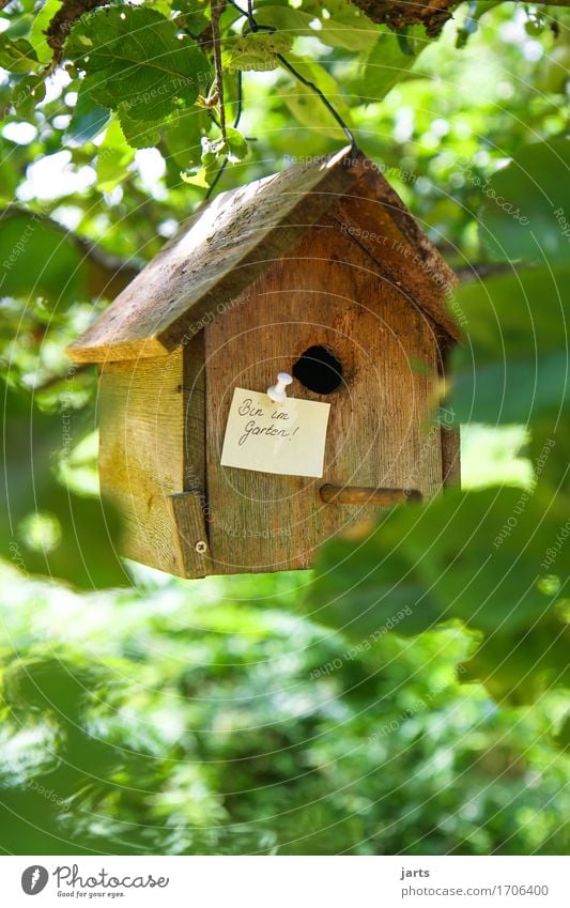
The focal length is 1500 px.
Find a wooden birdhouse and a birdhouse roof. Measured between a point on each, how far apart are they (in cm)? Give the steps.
Wooden birdhouse: at (233, 344), depth ≈ 84.0 cm
Birdhouse roof: at (258, 244), depth ≈ 77.6 cm
Offset in the image plane ≈ 5.0 cm
Depth offset = 84.0 - 77.6 = 6.4 cm
Straight-line distance = √(offset in the image plane² + depth offset²) = √(5.0² + 6.4²) = 8.1 cm
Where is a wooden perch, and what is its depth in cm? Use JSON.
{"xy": [367, 495], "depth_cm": 86.7}
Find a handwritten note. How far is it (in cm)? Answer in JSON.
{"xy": [275, 434], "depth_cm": 85.2}
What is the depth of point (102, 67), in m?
0.779
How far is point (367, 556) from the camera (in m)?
0.499
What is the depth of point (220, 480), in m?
0.839
